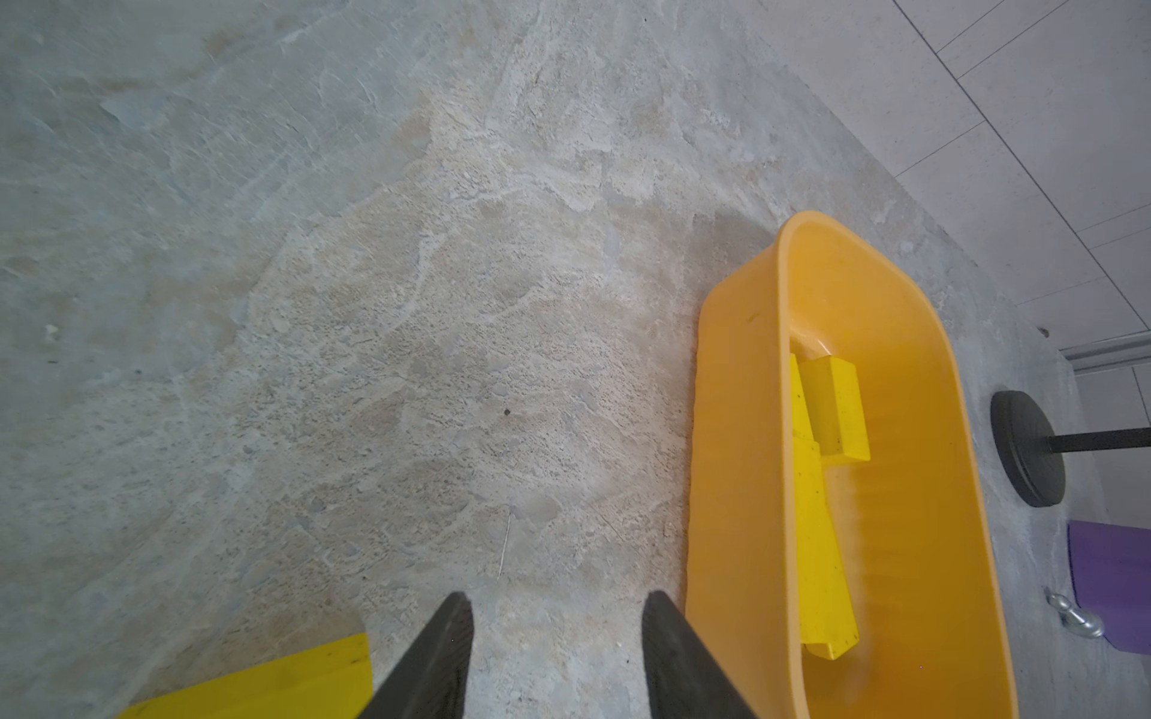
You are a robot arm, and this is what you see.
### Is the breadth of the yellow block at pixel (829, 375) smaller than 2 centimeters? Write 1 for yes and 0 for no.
0

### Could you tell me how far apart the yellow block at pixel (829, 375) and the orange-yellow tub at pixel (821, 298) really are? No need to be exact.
5 centimeters

